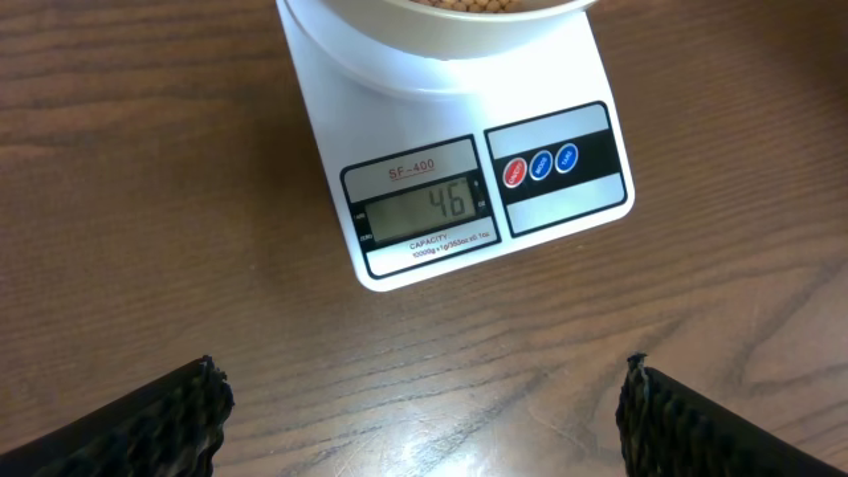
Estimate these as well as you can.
How far left/right must the TCP travel to sit in line with the white bowl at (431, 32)?
right by 0.2 centimeters
Distance between end-effector fingertips and the display?
(A) 12.3 centimeters (B) 24.3 centimeters (C) 47.8 centimeters
A
Determine the axial distance between the fingertips and the scale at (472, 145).
(A) 9.3 centimeters (B) 13.8 centimeters
B
With respect to the gripper, is the scale located on the left or on the right?
(A) left (B) right
B
